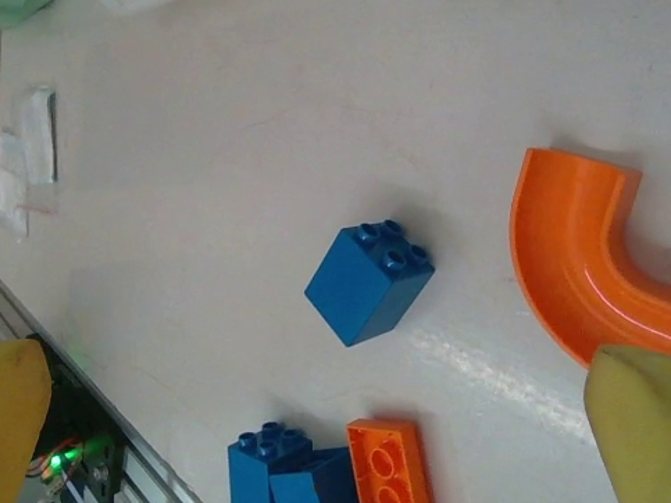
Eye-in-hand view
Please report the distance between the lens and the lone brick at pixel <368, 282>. 21.5 centimetres
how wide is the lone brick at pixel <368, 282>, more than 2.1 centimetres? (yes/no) Yes
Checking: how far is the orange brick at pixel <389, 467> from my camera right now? 24.0 centimetres
